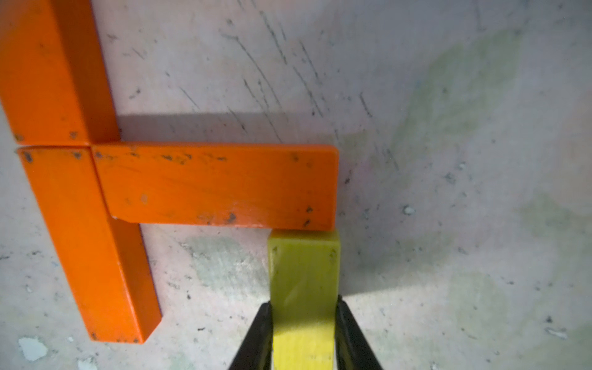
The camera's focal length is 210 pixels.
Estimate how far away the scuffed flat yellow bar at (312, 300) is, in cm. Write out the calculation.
Physical size ≈ 2.7 cm
Opposite edges: (270, 300), (337, 300)
Size in the image = 337 − 270 = 67 px
Distance = focal length × physical size ÷ size in the image = 210 × 2.7 ÷ 67 = 8.5 cm
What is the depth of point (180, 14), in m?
0.075
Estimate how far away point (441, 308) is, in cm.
10.2
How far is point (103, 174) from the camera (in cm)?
8.0
